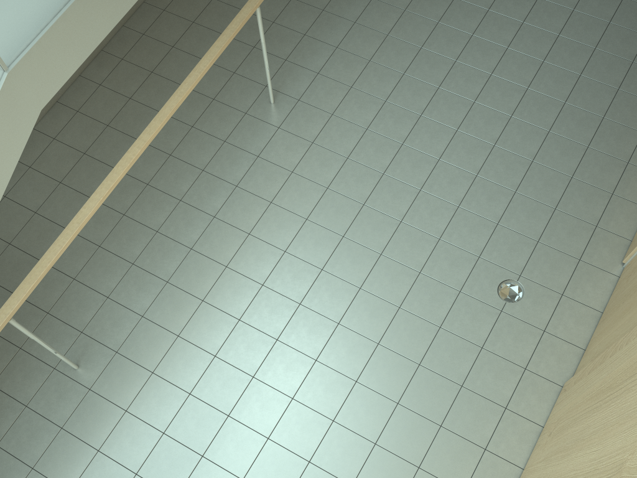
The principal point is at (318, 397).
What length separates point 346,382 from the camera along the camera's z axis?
12.0 ft

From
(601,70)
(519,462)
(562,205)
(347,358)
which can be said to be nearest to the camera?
(519,462)

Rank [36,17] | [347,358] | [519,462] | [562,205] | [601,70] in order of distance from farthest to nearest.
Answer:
[601,70], [562,205], [347,358], [519,462], [36,17]

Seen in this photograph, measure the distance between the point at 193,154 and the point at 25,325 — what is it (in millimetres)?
1890

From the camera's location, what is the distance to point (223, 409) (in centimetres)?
365

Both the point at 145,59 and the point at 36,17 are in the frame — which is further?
the point at 145,59

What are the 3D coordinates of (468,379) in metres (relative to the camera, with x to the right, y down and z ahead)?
(1.03, -0.12, 3.63)

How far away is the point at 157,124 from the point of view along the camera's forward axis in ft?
10.9

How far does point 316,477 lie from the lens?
348 cm

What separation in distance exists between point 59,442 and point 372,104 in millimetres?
3592

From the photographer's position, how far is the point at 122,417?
144 inches

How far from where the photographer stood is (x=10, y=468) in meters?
3.59

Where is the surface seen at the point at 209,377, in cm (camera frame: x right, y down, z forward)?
(-76, -14, 372)

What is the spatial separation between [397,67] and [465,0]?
3.15 ft

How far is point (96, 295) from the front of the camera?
396 centimetres

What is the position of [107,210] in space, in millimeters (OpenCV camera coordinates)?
(-1669, -1479, 4176)

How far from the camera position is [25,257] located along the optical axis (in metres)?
4.08

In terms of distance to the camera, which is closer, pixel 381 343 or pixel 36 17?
pixel 36 17

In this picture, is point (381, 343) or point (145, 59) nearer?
point (381, 343)

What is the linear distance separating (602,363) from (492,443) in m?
0.86

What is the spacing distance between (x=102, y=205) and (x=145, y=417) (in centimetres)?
182

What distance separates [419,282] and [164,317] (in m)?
1.88

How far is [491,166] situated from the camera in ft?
13.5
